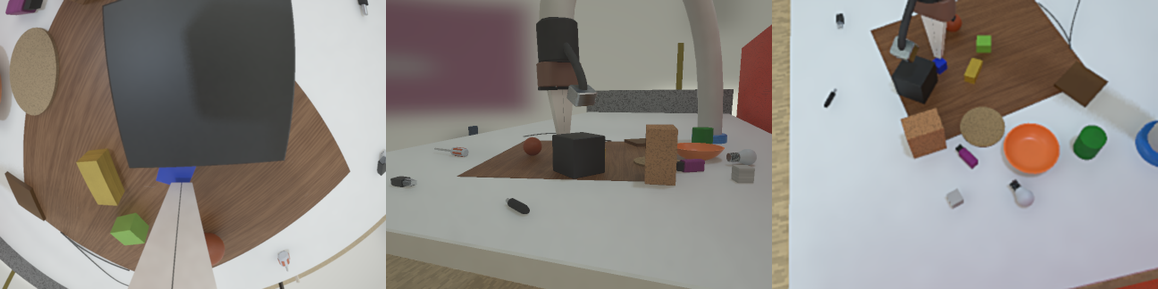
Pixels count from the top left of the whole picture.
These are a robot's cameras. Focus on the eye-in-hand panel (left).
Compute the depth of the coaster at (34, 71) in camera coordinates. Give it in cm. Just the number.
9.7

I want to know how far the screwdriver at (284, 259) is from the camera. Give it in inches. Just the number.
7.6

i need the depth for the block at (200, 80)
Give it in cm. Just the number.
4.9

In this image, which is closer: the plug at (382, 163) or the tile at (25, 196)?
plug

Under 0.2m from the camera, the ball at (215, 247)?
Yep.

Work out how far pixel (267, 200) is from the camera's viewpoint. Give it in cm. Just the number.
15.4

